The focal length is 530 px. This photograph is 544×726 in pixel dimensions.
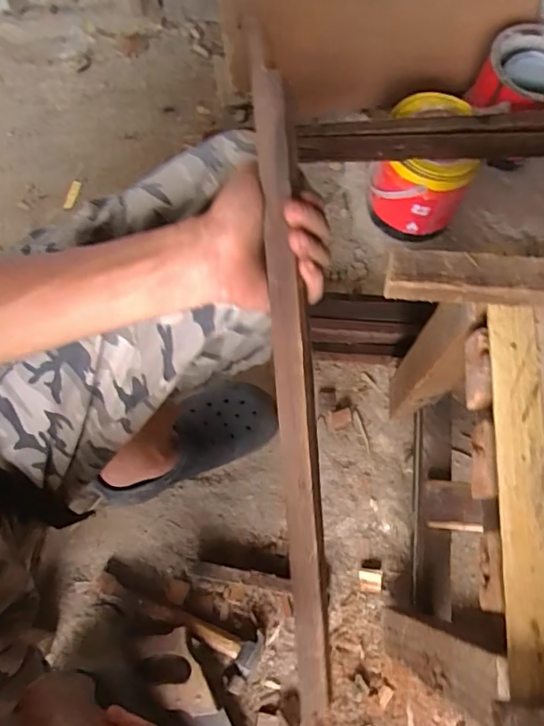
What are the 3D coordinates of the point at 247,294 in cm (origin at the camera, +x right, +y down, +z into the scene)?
(-1.7, -4.7, 37.8)

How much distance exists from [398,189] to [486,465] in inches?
20.46

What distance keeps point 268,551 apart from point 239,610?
0.088 m

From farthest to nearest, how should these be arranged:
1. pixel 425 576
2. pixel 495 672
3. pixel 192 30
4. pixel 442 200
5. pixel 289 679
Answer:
pixel 192 30 → pixel 442 200 → pixel 289 679 → pixel 425 576 → pixel 495 672

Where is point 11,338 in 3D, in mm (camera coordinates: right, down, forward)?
(-183, -17, 384)

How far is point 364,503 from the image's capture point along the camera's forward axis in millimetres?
778

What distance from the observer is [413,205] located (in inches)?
32.02

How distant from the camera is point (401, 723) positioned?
2.196 feet

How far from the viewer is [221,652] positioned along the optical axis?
27.41 inches

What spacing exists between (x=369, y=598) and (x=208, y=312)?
1.648ft

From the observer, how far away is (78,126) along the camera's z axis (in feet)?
3.297

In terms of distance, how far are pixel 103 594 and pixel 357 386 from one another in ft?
1.577

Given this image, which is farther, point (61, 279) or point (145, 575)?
point (145, 575)

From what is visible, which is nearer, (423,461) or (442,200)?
(423,461)

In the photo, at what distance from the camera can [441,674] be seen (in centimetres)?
45.9

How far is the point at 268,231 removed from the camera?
1.233ft

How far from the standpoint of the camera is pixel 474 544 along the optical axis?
72.0 cm

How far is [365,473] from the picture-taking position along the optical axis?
0.797 metres

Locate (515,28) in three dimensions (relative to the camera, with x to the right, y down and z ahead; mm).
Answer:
(386, -528, 864)

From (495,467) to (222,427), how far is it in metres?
0.442

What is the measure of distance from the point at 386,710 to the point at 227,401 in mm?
467

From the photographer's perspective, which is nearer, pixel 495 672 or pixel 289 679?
pixel 495 672

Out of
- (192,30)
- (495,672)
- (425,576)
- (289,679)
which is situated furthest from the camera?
(192,30)
